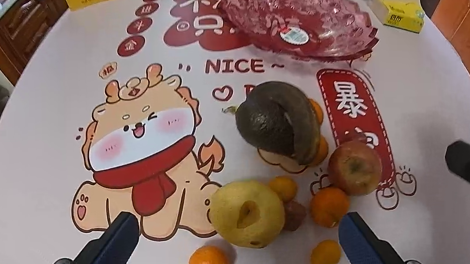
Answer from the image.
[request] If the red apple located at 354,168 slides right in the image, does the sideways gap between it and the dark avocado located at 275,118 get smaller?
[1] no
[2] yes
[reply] [1] no
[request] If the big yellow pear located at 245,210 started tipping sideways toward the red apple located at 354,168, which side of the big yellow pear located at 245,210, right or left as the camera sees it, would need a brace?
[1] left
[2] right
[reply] [2] right
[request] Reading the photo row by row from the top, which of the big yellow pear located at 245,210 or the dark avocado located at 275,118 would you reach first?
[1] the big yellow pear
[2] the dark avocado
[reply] [2] the dark avocado
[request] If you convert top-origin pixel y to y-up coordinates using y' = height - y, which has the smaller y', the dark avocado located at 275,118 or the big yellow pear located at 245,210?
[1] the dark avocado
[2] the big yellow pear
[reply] [2] the big yellow pear
